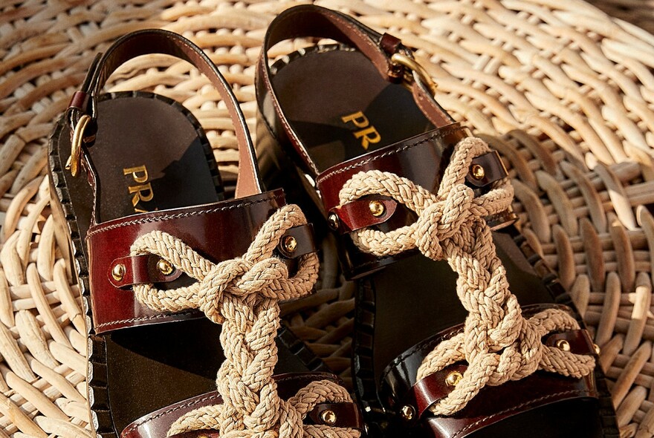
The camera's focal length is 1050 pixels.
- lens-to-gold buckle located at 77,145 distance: 42.5 cm
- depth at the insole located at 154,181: 46.7 cm
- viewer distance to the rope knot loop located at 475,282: 39.2 cm
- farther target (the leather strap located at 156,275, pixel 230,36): pixel 230,36
